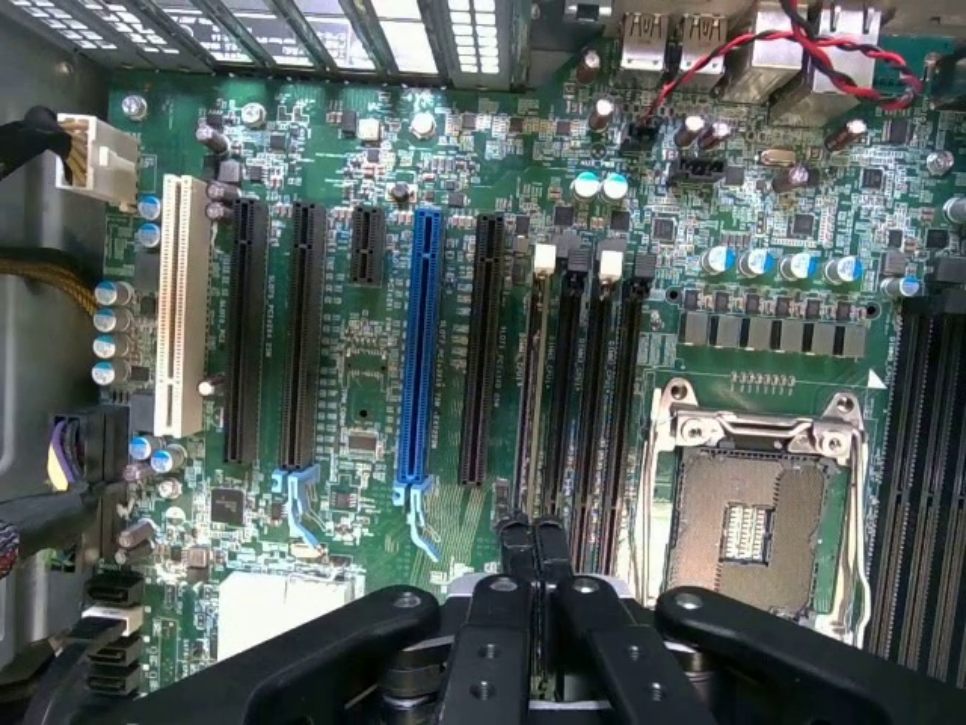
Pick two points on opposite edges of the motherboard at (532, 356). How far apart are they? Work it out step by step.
Physical size ~ 27.1 cm
Opposite edges: (105, 383), (900, 333)
Size in pixels = sqrt((900 - 105)**2 + (383 - 333)**2) = 797 px
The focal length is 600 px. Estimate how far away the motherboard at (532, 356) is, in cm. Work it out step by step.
Depth = focal length * physical size / size in pixels = 600 * 27.1 / 797 = 20.4 cm
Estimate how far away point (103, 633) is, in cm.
20.1
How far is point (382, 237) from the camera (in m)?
0.20
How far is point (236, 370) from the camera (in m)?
0.20
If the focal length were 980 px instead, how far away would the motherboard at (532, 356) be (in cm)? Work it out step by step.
Depth = focal length * physical size / size in pixels = 980 * 27.1 / 797 = 33.3 cm
